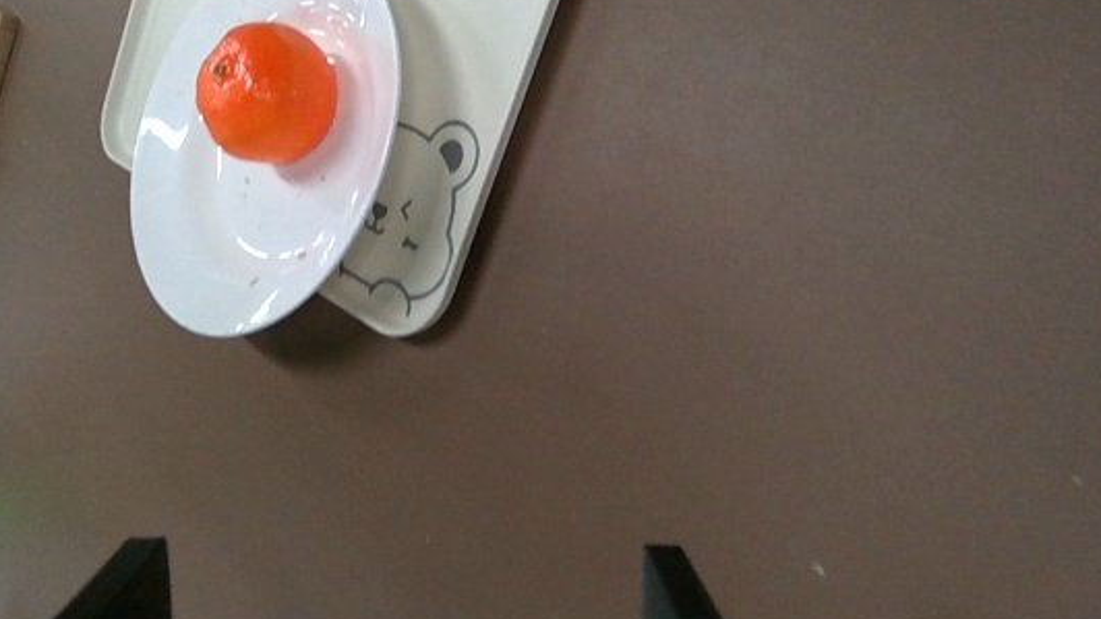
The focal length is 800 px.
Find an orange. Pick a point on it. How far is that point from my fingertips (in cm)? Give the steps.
Where the fingertips would meet: pixel (411, 562), depth: about 16.4 cm
Orange: pixel (268, 79), depth: about 41.2 cm
Ahead = object depth - fingertip depth = 41.2 - 16.4 = 24.8 cm
Right of the fingertips: about -9.0 cm
Down from the fingertips: about -15.8 cm
Distance = sqrt(ahead^2 + right^2 + down^2) = sqrt(24.8^2 + (-9.0)^2 + (-15.8)^2) = 30.8 cm
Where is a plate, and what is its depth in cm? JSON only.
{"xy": [236, 237], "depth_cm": 48.4}
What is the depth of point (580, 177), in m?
0.352
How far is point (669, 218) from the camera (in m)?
0.323
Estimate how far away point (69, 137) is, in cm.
66.8
